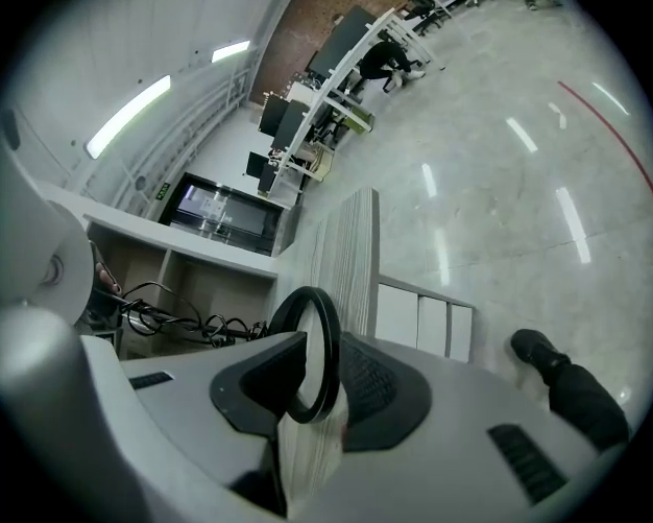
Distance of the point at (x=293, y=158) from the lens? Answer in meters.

2.445

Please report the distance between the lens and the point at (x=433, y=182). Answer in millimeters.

794

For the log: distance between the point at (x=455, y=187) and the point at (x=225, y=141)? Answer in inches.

172.1

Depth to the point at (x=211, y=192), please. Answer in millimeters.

2712

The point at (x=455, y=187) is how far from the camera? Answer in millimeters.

667

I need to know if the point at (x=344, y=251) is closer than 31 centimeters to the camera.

yes

